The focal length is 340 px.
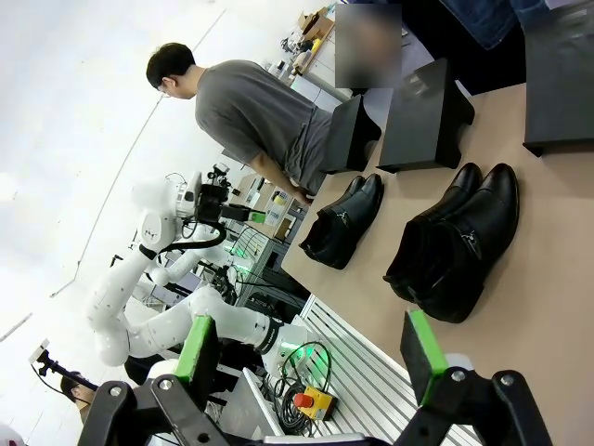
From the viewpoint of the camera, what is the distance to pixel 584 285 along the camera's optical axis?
29.3 centimetres

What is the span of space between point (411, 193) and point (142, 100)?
308.5 cm

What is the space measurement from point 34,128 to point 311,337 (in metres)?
3.406

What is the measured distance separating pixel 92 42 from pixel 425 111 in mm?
3490

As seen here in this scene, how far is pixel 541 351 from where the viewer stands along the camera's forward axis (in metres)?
0.310

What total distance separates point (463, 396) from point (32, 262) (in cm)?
406.4

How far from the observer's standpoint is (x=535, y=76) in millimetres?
388

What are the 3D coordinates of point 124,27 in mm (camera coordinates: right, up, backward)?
(-1772, 2071, -2681)

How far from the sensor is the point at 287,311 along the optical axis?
2.312 metres

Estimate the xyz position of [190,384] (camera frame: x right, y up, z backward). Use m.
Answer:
(-0.036, -0.052, -0.100)

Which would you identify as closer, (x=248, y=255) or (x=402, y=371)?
(x=402, y=371)

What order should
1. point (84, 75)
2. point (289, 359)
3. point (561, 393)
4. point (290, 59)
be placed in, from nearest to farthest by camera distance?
point (561, 393) < point (289, 359) < point (84, 75) < point (290, 59)

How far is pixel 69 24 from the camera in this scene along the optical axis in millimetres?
2444

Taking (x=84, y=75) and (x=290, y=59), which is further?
(x=290, y=59)

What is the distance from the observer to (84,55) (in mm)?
2602

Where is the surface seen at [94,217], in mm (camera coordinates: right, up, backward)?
(-2059, 118, -2973)

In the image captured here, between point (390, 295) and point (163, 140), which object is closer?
point (390, 295)

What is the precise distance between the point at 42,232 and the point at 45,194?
0.398m

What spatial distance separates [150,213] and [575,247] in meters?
0.837

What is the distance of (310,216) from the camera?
4.080ft

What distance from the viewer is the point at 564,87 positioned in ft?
1.091

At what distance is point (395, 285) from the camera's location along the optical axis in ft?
1.627

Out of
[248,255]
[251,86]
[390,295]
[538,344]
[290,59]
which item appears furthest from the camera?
[290,59]
